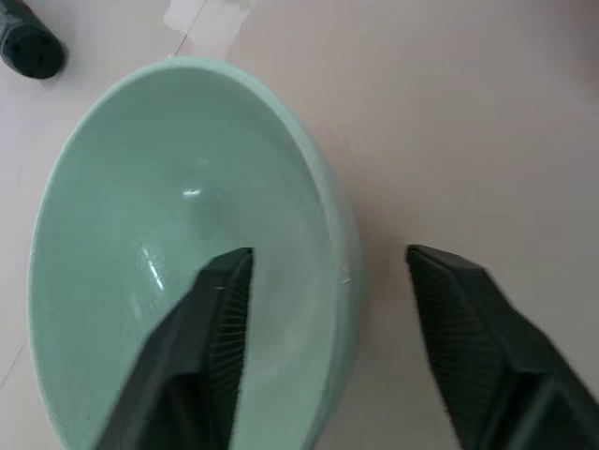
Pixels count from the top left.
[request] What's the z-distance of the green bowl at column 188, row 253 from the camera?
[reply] Somewhere near 16.2 cm.
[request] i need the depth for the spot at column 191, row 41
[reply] Looks like 19.5 cm.
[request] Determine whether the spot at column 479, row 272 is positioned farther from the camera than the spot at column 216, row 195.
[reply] no
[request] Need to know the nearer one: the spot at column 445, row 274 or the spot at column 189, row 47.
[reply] The spot at column 445, row 274 is nearer the lens.
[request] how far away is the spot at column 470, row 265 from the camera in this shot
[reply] It's roughly 7.7 cm from the lens.
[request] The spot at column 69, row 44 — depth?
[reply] Approximately 26.5 cm.
